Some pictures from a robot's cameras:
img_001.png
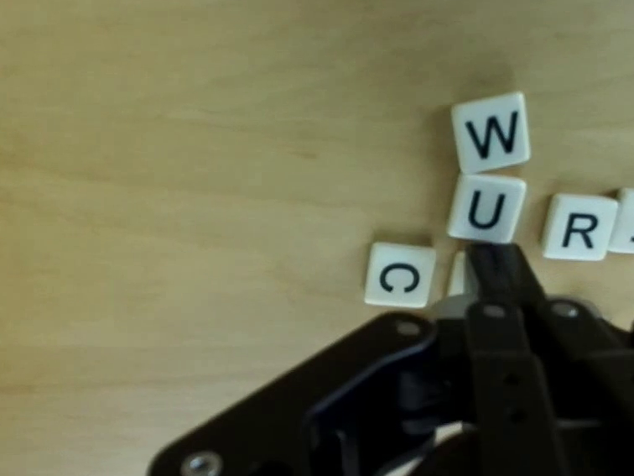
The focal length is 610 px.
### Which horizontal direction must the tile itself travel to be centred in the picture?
left

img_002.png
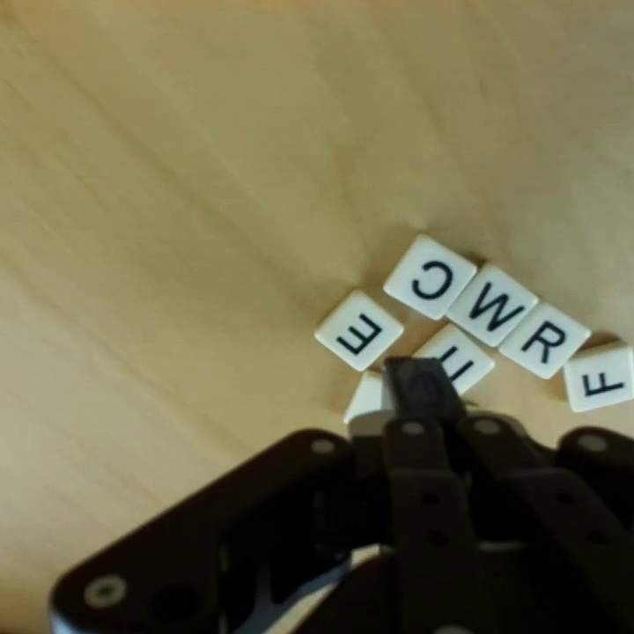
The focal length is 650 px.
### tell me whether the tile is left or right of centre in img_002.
right

